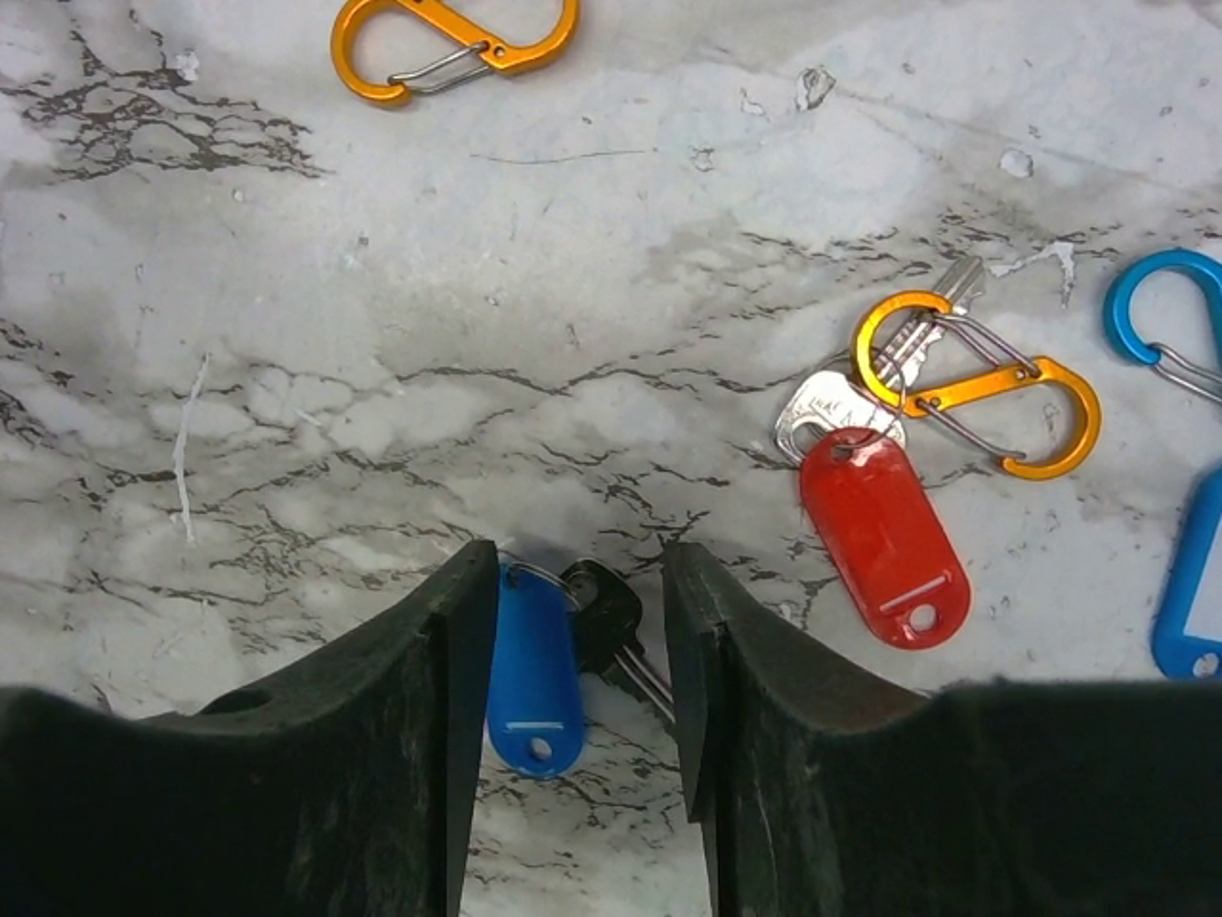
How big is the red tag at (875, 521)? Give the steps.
Real size ≈ 4.8 cm
Edges: (831, 432), (936, 642)
Size in the image = √((936 − 831)² + (642 − 432)²) = 235 px
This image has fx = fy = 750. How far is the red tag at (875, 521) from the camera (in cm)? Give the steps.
Depth = focal length × real size ÷ size in the image = 750 × 4.8 ÷ 235 = 15.3 cm
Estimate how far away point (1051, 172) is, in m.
0.14
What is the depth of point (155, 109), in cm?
16.1
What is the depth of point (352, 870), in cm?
6.5
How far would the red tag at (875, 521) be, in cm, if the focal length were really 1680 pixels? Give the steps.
Depth = focal length × real size ÷ size in the image = 1680 × 4.8 ÷ 235 = 34.3 cm
